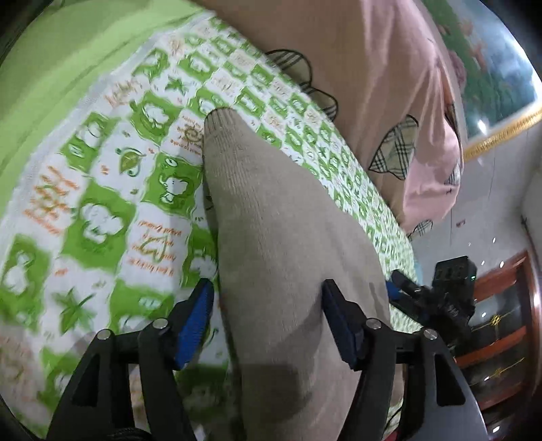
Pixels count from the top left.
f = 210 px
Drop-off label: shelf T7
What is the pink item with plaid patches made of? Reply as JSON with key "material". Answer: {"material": "fabric"}
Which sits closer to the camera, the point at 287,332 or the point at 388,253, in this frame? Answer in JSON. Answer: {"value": "point at 287,332"}
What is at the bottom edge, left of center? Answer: a black gripper finger
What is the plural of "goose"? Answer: The plural of "goose" is "geese".
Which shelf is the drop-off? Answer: The drop-off is shelf T7.
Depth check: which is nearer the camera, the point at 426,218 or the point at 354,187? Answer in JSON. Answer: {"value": "point at 354,187"}
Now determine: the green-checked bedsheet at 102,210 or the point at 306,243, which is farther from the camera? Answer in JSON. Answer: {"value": "point at 306,243"}
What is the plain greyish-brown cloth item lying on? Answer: a patterned sheet
